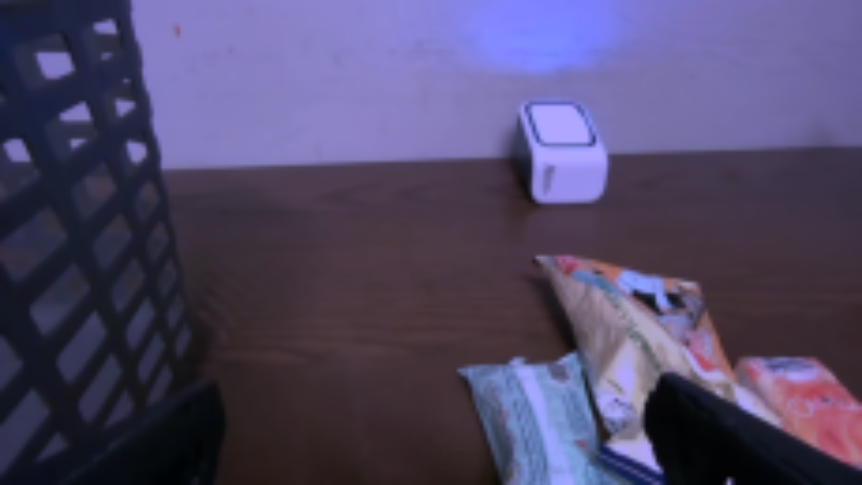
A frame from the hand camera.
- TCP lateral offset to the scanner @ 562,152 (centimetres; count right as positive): 13.8
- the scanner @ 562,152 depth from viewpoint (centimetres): 47.1
